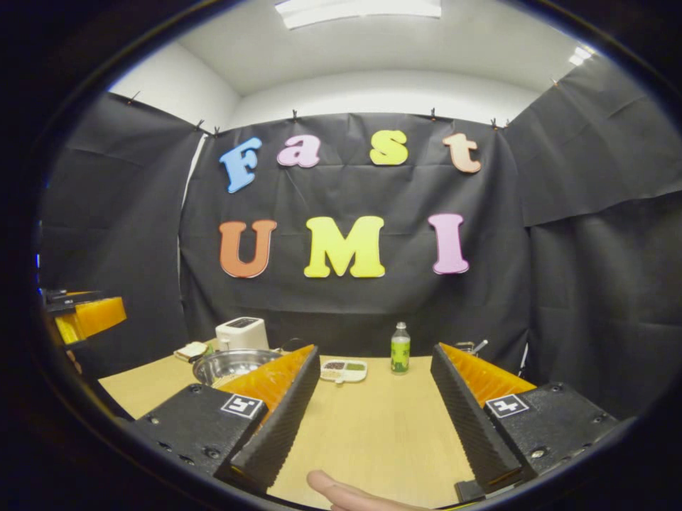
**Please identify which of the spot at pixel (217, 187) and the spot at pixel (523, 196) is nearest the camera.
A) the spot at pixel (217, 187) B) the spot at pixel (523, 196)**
B)

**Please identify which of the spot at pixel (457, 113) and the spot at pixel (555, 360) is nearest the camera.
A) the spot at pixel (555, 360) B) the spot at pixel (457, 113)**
A)

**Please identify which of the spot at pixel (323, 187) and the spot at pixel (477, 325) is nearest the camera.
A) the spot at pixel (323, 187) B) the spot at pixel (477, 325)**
B)

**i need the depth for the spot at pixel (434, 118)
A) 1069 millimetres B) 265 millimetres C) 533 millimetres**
A)

